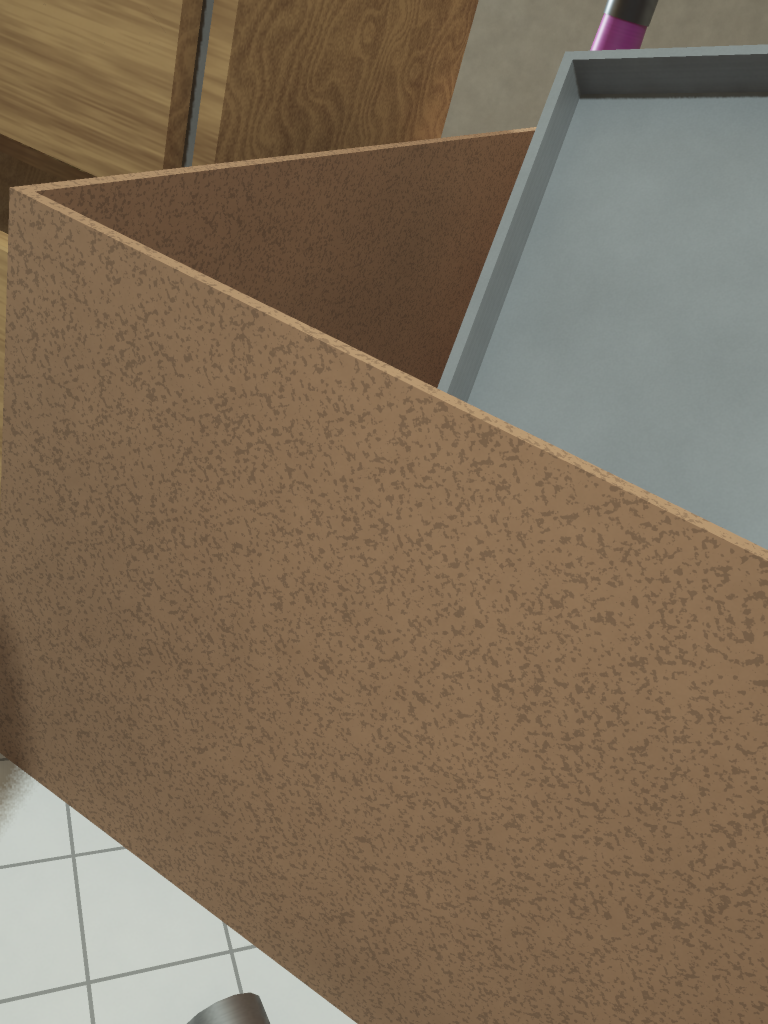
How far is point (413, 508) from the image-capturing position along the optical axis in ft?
0.702

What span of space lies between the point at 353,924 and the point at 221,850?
0.170 ft

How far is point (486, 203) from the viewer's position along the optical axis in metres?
0.521

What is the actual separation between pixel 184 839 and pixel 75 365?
6.56 inches

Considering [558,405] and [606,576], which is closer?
[606,576]

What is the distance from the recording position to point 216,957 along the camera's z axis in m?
0.311

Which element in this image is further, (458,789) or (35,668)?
(35,668)

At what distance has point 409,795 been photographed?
0.824ft

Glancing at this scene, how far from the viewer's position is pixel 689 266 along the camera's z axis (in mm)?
294

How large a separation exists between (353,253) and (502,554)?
244 mm

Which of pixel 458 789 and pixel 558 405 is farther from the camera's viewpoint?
pixel 558 405

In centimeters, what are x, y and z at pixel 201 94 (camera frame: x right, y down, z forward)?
(-7.2, -16.5, 36.0)

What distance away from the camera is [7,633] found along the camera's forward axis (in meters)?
0.321

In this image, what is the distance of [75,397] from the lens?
0.257m

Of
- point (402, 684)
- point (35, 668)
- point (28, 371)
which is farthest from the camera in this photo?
point (35, 668)

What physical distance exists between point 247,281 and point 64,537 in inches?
4.91

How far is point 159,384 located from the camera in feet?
0.784

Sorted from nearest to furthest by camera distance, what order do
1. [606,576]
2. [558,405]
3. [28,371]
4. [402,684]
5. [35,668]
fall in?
1. [606,576]
2. [402,684]
3. [28,371]
4. [558,405]
5. [35,668]

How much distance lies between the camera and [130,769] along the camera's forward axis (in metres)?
0.315

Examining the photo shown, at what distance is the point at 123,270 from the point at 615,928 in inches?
8.21

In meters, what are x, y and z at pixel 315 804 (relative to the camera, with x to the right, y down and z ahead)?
(-0.020, 0.087, 0.273)

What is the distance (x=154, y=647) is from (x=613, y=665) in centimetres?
14.6

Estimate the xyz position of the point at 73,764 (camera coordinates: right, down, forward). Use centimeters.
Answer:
(-11.3, 9.2, 33.2)
